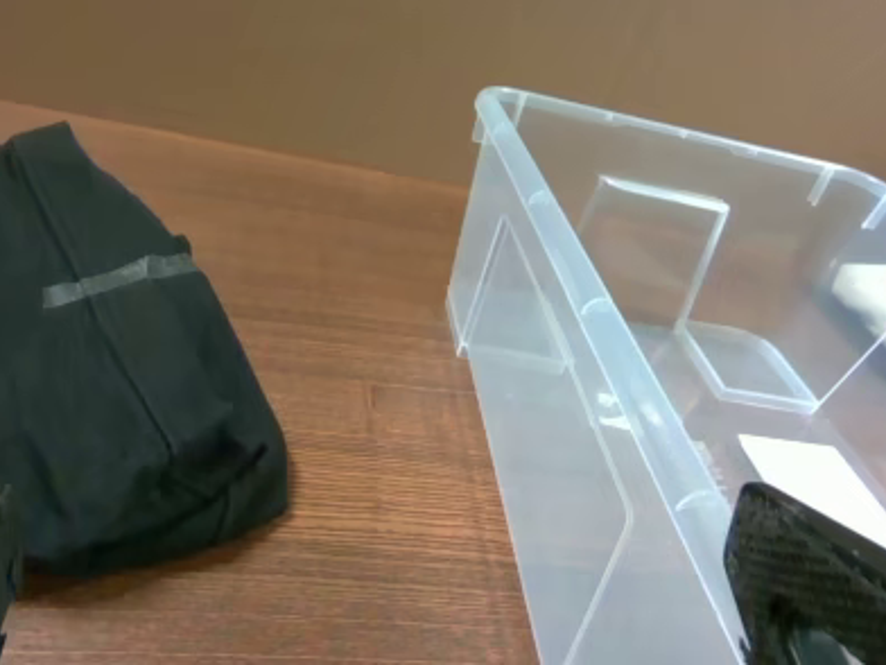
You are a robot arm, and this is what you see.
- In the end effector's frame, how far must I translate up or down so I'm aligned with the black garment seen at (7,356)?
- 0.087 m down
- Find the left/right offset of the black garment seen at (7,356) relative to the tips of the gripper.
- 0.145 m left
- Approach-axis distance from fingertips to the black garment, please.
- 0.169 m
